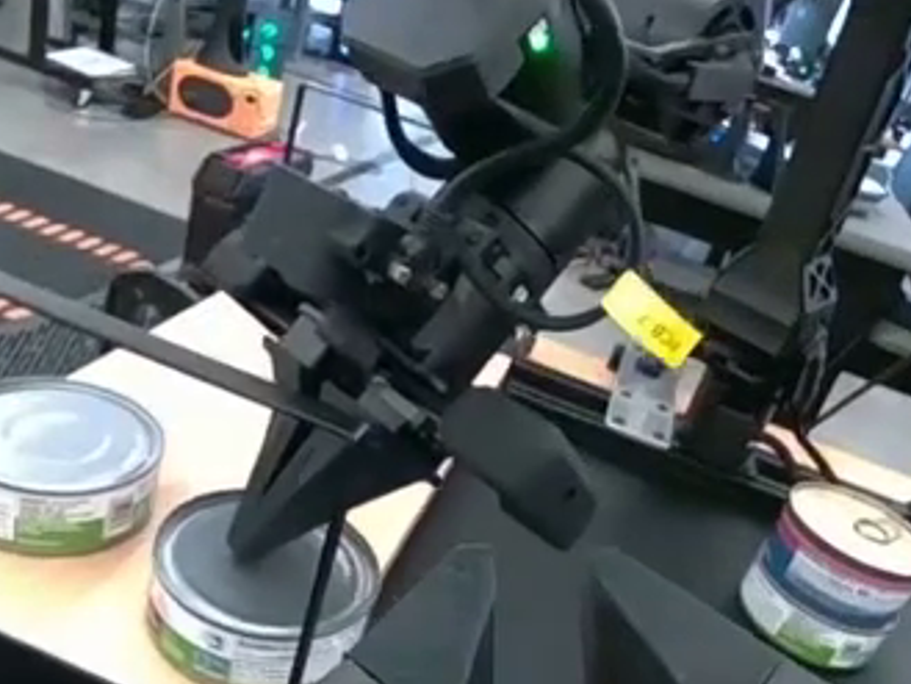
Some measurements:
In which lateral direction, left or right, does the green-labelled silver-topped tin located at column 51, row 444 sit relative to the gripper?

left

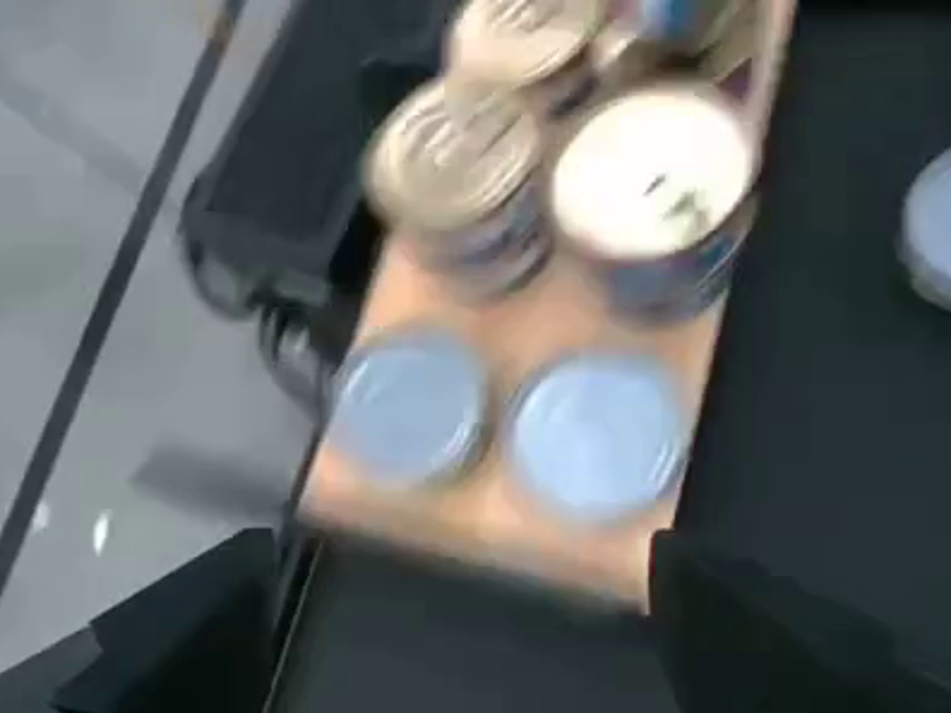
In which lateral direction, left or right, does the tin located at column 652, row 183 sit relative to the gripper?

right

